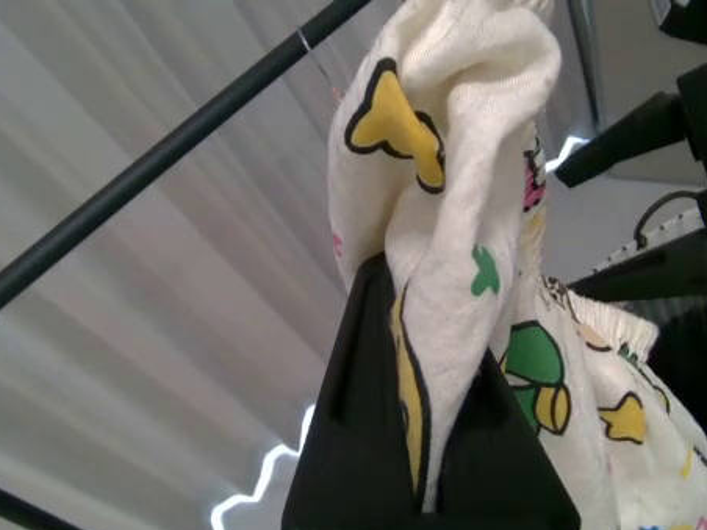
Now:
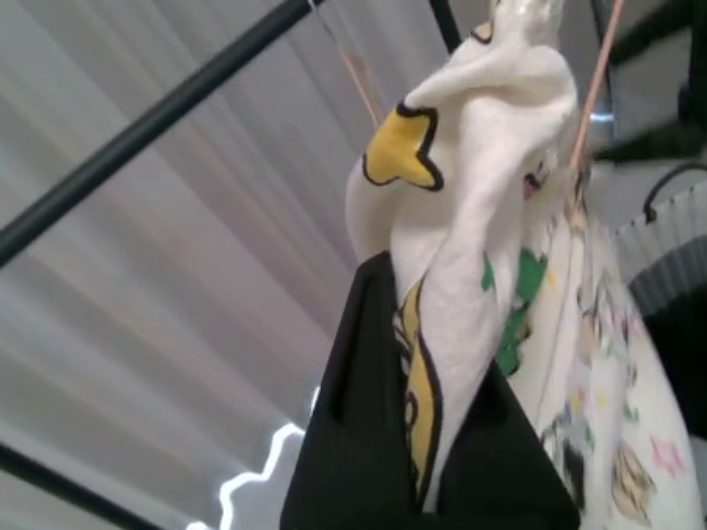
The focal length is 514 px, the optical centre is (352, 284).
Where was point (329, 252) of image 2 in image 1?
[327, 281]
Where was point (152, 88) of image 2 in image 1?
[153, 126]
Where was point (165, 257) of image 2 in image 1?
[165, 289]
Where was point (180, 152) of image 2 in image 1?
[179, 186]
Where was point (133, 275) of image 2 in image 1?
[134, 308]
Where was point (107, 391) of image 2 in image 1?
[107, 423]
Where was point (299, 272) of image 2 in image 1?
[297, 301]
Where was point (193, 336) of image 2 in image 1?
[192, 367]
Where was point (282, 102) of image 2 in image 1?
[279, 137]
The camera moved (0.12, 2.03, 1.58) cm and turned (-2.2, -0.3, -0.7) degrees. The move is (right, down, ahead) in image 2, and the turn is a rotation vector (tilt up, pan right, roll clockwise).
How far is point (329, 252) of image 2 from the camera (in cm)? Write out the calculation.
In image 1: (327, 281)
Lens distortion: small
Without the rotation = (327, 281) rotated by (2.2, 0.3, 0.7) degrees = (330, 261)
Parallax in y = 261 - 252 = 9 px, too small to triangulate
Depth ~ 126.1 cm
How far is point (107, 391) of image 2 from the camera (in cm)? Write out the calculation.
In image 1: (107, 423)
Lens distortion: small
Without the rotation = (107, 423) rotated by (2.2, 0.3, 0.7) degrees = (111, 399)
Parallax in y = 399 - 391 = 8 px, too small to triangulate
Depth ~ 108.4 cm
